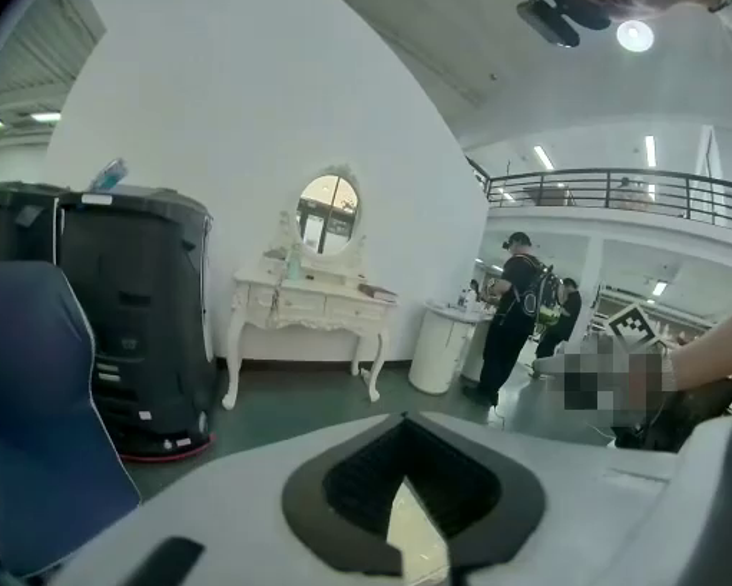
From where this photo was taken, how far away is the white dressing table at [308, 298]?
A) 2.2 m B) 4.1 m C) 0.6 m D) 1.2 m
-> D) 1.2 m
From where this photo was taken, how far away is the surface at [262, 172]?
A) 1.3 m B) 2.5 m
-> A) 1.3 m
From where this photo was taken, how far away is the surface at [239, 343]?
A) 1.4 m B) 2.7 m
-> A) 1.4 m
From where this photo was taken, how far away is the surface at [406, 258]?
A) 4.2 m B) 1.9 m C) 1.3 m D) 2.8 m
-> B) 1.9 m
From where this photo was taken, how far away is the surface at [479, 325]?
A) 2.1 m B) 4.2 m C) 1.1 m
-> A) 2.1 m
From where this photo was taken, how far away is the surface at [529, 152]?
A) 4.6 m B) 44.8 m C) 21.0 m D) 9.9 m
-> A) 4.6 m
